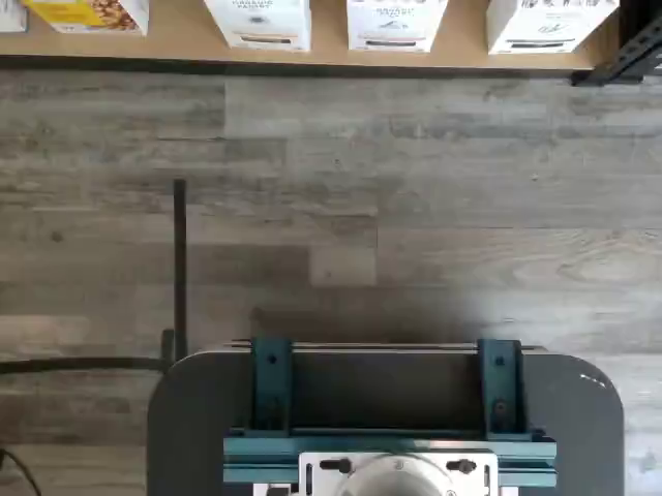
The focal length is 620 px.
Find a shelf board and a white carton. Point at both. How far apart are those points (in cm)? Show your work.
Shelf board: at (184, 33), depth ≈ 92.9 cm
White carton: at (522, 26), depth ≈ 79.6 cm
Offset across the image ≈ 46.4 cm
Depth offset = 92.9 - 79.6 = 13.3 cm
Total distance = sqrt(offset across the image^2 + depth offset^2) = sqrt(46.4^2 + 13.3^2) = 48.3 cm
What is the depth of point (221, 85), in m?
1.001
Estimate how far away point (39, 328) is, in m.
1.004
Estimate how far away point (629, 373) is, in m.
0.979
